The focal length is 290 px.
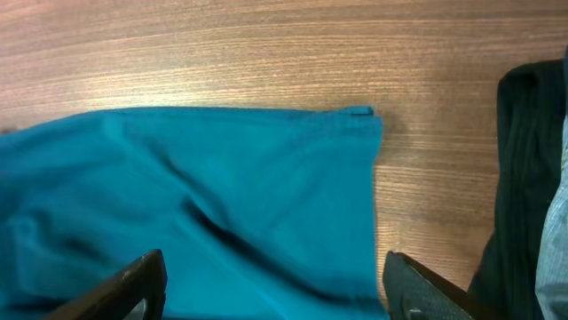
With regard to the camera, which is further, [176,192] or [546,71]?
[176,192]

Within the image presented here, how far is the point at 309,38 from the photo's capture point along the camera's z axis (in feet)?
0.874

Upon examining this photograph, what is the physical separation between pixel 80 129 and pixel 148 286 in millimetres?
320

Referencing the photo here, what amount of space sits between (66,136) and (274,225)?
0.886ft

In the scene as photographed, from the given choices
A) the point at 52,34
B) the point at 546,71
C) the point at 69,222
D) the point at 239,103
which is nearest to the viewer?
the point at 546,71

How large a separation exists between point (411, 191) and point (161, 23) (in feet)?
1.010

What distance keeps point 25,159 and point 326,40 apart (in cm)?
38.0

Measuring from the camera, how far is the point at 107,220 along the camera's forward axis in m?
0.315

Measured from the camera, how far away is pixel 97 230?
318mm

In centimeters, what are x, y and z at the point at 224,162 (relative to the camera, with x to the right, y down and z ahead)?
(-5.5, 0.3, 27.9)

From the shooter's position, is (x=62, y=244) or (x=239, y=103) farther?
(x=62, y=244)

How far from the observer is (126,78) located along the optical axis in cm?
32.4

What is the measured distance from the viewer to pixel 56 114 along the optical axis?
1.148 ft

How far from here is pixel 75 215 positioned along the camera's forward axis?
0.328 m

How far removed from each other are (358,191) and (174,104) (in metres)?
0.206

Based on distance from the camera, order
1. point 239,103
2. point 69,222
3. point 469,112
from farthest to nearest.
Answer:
point 69,222 > point 239,103 > point 469,112

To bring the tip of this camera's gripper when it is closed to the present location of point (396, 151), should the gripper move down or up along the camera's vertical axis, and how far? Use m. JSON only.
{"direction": "up", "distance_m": 0.041}

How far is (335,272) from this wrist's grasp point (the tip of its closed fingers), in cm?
16.4

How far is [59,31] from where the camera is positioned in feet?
1.188

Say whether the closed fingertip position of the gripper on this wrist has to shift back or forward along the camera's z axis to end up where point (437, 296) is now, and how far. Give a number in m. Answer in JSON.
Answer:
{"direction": "back", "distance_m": 0.029}

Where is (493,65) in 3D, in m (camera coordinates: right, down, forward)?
(0.165, -0.073, 0.222)

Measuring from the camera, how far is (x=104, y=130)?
0.316m

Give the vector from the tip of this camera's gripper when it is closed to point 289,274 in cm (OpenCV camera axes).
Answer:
(0.8, 6.5, 15.6)

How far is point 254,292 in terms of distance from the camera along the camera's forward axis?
258mm

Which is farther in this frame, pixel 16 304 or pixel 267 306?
pixel 16 304

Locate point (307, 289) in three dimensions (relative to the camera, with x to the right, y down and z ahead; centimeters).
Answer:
(2.2, 11.1, 24.5)

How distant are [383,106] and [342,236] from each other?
11.5cm
